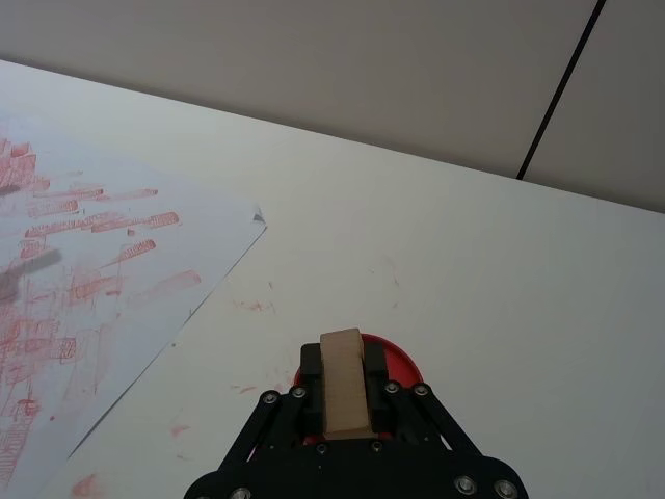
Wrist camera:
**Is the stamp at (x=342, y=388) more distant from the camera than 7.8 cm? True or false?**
true

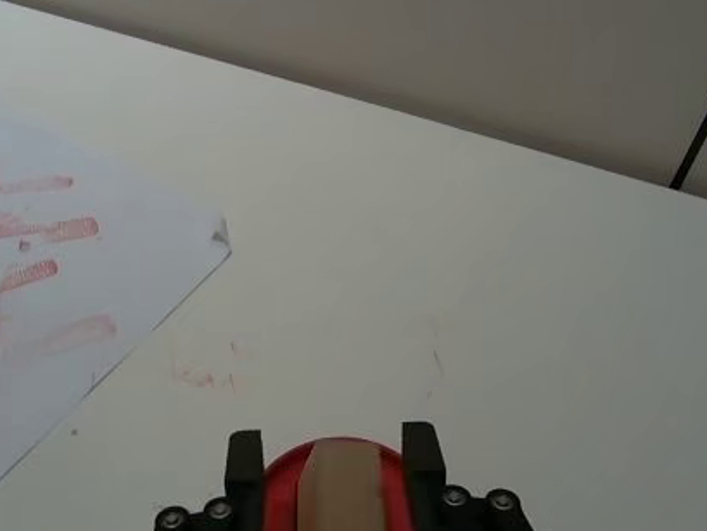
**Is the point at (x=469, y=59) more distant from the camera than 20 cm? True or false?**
true

